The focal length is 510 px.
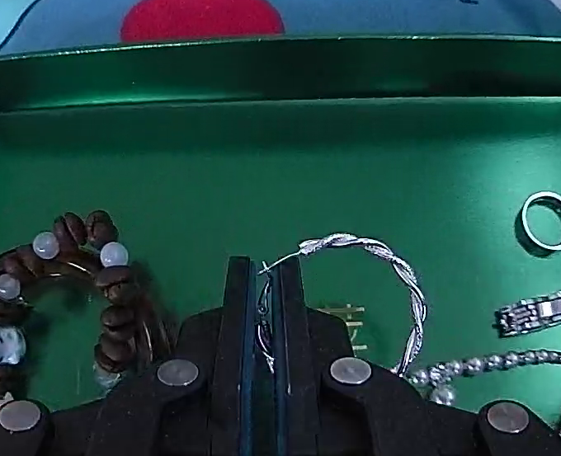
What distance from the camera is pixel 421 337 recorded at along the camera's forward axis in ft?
0.462

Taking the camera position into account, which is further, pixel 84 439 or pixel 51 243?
pixel 51 243

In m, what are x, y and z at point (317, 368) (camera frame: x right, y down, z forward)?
(0.007, 0.025, 0.088)

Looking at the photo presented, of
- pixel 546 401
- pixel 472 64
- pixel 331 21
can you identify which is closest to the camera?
pixel 546 401

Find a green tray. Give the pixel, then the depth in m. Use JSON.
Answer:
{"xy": [87, 104], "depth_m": 0.175}

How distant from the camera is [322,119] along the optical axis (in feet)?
0.559

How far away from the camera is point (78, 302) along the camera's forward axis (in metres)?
0.150

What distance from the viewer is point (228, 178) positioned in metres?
0.165

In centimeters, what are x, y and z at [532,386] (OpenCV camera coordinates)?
(7.4, 5.0, 13.3)

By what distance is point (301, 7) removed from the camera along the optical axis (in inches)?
7.47

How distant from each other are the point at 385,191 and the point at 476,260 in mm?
37

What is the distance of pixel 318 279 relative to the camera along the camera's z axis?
0.494 feet

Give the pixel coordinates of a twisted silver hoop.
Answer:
(384,260)

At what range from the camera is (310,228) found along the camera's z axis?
157 millimetres

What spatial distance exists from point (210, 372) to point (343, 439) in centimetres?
2.6

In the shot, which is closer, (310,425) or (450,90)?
(310,425)

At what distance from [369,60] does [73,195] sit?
110mm

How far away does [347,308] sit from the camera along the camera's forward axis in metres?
0.146

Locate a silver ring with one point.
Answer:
(549, 221)

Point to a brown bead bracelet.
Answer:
(103, 285)

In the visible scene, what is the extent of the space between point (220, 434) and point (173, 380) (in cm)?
1.3
